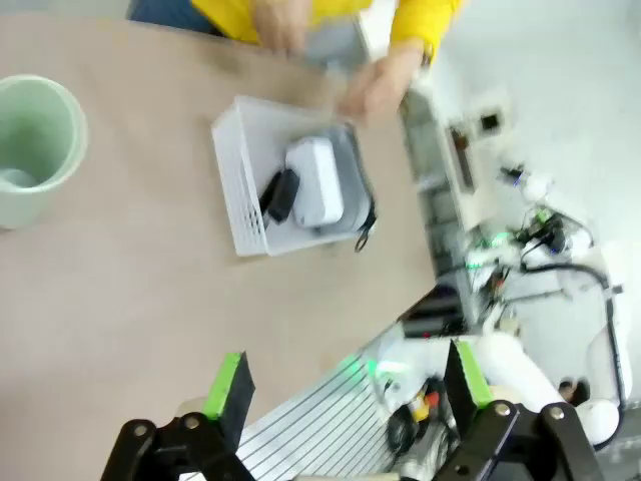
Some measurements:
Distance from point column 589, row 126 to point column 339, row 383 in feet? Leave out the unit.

10.8

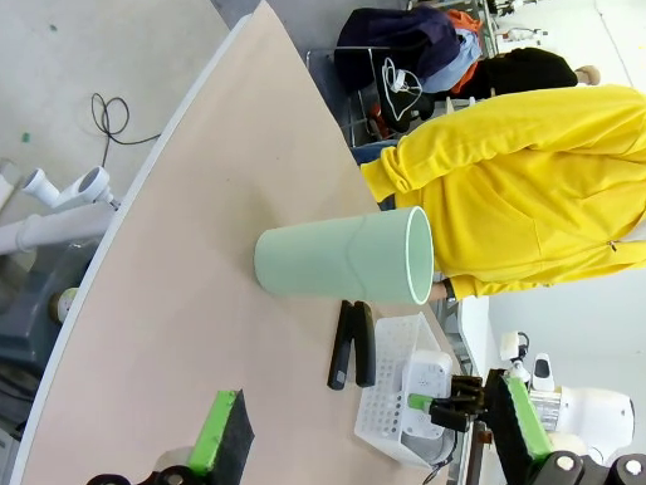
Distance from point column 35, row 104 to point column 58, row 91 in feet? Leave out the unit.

0.3

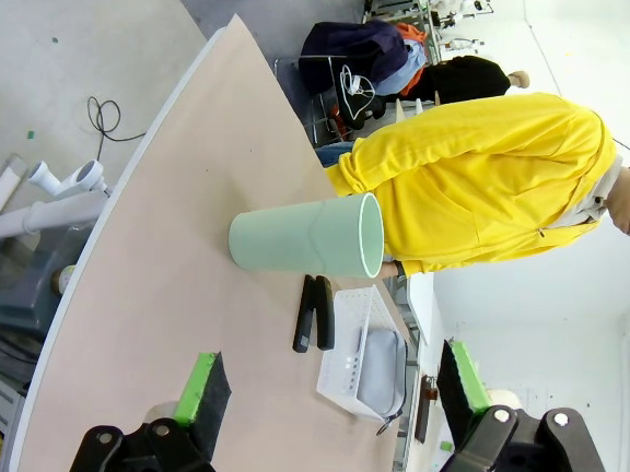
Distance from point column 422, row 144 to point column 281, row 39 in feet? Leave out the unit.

6.5

